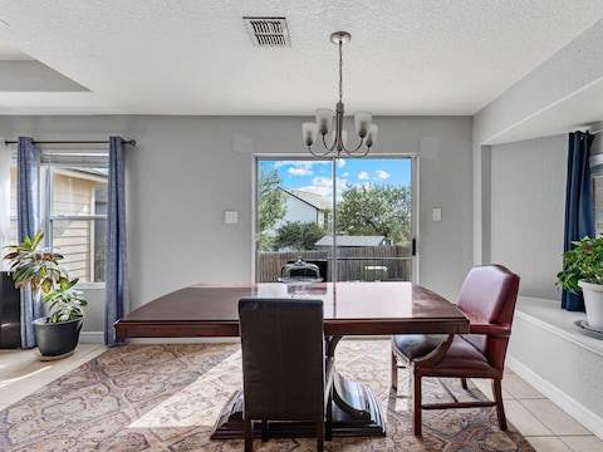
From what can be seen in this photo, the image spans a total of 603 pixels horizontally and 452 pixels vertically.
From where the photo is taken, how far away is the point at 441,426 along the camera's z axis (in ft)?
6.74

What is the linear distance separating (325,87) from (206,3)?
1236mm

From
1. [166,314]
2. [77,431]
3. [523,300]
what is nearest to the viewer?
[166,314]

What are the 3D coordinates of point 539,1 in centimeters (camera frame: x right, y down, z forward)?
(124, -116, 168)

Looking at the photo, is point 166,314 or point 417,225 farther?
point 417,225

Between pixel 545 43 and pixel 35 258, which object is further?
pixel 35 258

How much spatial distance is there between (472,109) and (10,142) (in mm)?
4674

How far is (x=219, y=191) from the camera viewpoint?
3767 mm

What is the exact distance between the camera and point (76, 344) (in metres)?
3.53

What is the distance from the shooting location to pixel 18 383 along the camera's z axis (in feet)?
9.59

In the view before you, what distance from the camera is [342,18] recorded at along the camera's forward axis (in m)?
1.92

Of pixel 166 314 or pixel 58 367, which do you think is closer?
pixel 166 314

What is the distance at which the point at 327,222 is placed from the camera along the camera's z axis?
3.75m

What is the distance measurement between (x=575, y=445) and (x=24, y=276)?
438 cm

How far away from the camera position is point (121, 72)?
9.09 ft

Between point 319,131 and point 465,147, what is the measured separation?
2.21 meters

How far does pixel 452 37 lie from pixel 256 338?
207 cm

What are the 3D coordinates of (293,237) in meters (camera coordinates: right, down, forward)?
(-0.07, 0.13, 3.79)

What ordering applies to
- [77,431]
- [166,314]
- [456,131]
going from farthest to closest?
[456,131]
[77,431]
[166,314]

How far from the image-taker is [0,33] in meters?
2.26

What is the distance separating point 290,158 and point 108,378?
2.58 meters

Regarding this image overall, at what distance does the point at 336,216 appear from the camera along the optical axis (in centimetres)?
374

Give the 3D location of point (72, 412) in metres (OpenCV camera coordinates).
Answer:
(-1.50, 1.24, 2.43)
